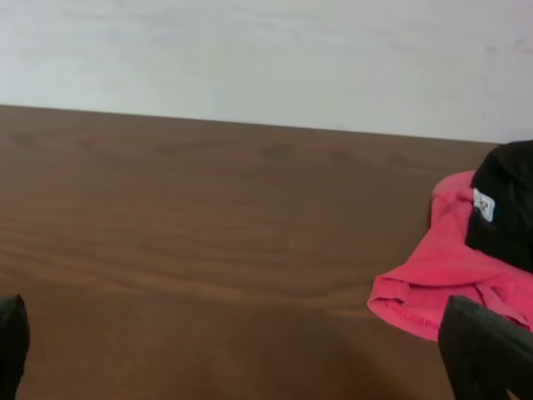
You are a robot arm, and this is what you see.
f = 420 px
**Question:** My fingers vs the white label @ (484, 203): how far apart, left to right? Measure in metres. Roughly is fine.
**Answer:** 0.26 metres to the right.

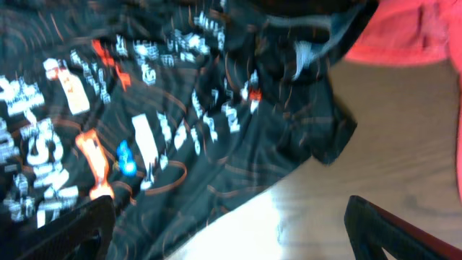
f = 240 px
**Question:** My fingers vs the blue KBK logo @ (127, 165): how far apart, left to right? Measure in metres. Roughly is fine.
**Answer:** 0.13 metres to the left.

